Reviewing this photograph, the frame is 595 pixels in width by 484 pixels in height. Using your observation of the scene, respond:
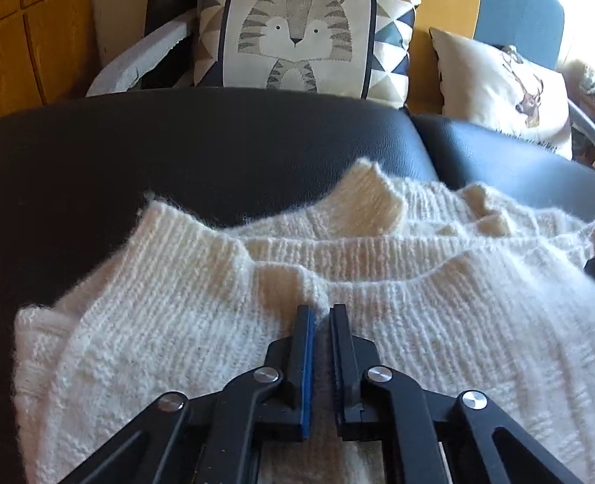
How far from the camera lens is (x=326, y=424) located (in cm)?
9.3

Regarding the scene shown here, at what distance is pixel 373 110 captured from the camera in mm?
291

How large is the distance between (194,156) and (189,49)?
63.4 cm

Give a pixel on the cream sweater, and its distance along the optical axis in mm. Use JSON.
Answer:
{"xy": [372, 301], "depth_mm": 130}

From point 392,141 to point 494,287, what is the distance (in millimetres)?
177

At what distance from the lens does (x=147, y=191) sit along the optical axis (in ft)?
0.652

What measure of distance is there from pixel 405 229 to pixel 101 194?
0.211m

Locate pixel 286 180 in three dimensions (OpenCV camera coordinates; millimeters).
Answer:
(-8, -44, 215)

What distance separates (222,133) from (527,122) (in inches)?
30.24

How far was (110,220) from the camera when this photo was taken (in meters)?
0.181

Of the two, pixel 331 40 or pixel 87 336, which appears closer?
pixel 87 336

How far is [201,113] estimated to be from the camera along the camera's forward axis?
263mm

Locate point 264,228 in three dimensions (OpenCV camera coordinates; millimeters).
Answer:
(-18, -7, 167)

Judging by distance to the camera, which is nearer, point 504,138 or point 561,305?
point 561,305

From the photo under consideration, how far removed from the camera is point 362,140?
0.255 m

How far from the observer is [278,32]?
1.794 ft

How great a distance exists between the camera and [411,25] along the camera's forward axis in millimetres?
561

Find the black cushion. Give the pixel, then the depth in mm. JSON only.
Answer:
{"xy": [173, 151], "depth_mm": 227}

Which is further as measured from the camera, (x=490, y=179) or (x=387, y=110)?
(x=387, y=110)
